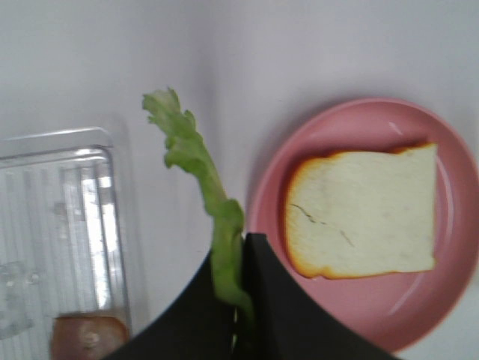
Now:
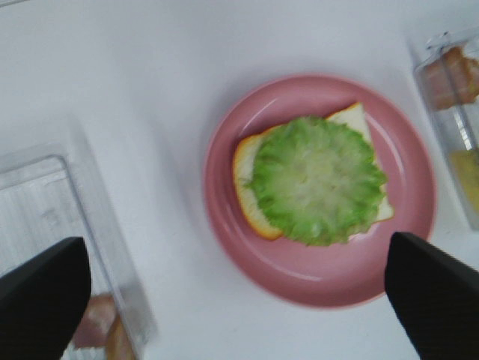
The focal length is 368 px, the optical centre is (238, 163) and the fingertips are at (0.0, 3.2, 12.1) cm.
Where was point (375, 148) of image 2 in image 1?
[435, 196]
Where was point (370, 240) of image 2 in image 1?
[403, 288]
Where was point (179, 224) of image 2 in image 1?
[209, 240]
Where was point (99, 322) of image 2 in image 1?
[94, 345]
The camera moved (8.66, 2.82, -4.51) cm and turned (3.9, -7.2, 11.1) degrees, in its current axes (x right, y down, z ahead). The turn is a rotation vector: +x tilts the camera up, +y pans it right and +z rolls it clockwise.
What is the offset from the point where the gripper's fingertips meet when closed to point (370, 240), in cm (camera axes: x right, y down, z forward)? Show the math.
In image 1: (403, 288)
Lens distortion: small
Without the rotation = (403, 288) rotated by (-3.9, 7.2, -11.1) degrees = (493, 284)
Parallax in x = 493 − 370 = 123 px
Pixels from centre = 493 − 238 = 255 px
Depth = (focal length × move right − pixels from centre × move ahead) ÷ parallax = (368 × 8.66 − 255 × (-4.51)) ÷ 123 = (3186.88 − (-1150.05)) ÷ 123 = 4336.93 ÷ 123 = 35.3 cm
Right of the camera = (x − centre x) × depth ÷ focal length = (370 − 238) × 35.3 ÷ 368 = 12.7 cm
Down from the camera = (y − centre y) × depth ÷ focal length = (240 − 163) × 35.3 ÷ 368 = 7.4 cm
From the fingertips = (right, down, depth) − fingertips = (12.7, 7.4, 35.3) − (0.0, 3.2, 12.1) = (12.7, 4.2, 23.2) cm
Between the fingers? no
